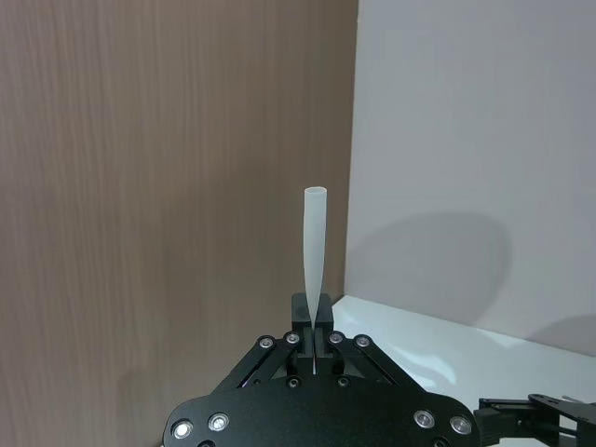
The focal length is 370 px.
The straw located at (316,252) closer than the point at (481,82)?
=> yes
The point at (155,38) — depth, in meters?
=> about 0.360 meters
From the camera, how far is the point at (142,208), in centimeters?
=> about 37.6 centimeters
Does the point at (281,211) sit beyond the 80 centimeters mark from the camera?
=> no
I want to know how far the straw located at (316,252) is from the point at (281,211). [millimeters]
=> about 450 millimeters
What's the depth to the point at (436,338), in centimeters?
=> about 71.3 centimeters
